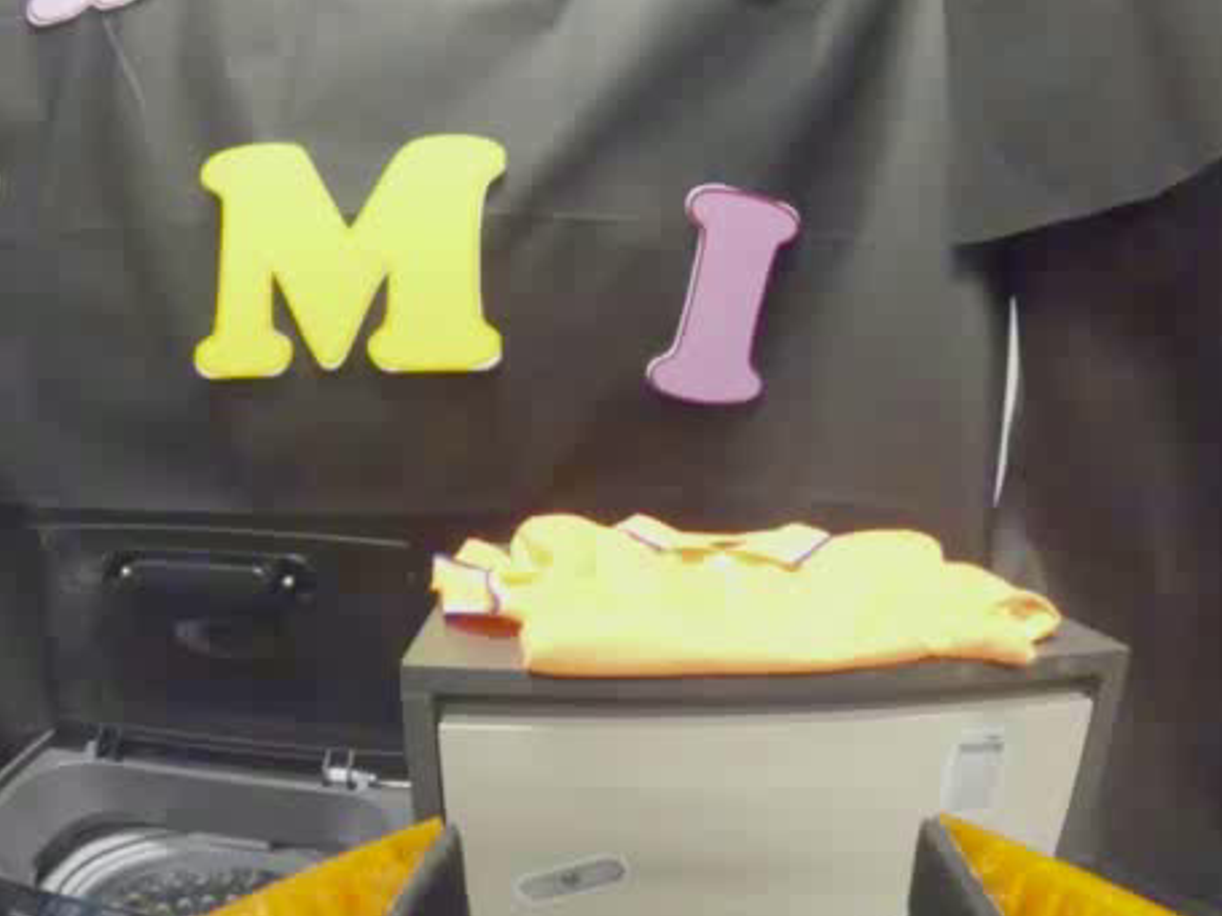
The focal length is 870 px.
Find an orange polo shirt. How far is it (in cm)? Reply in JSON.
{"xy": [640, 597], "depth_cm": 46.6}
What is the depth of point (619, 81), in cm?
92.2
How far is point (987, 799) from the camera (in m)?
0.452
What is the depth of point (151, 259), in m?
0.844
